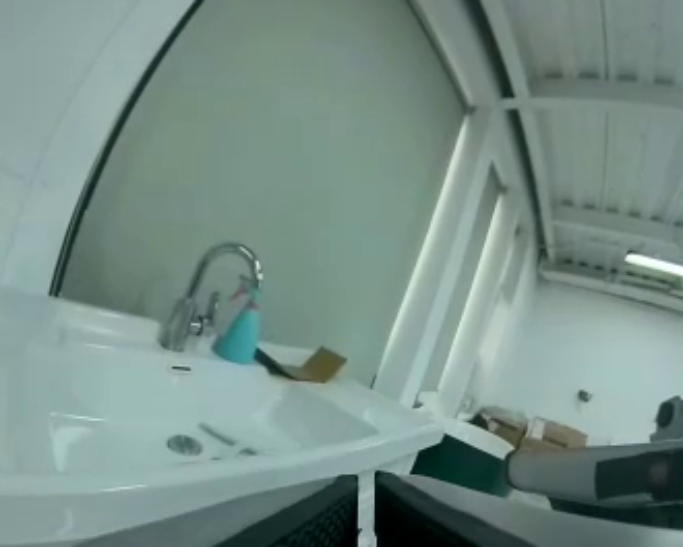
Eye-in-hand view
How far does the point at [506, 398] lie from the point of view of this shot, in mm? approx. 3980 mm
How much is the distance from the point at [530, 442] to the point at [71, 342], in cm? approx. 339.2 cm
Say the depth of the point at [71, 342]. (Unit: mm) approx. 430 mm
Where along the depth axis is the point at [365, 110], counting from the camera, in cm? approx. 130.1 cm
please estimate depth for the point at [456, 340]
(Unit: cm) approx. 261.1 cm
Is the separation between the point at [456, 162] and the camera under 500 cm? yes
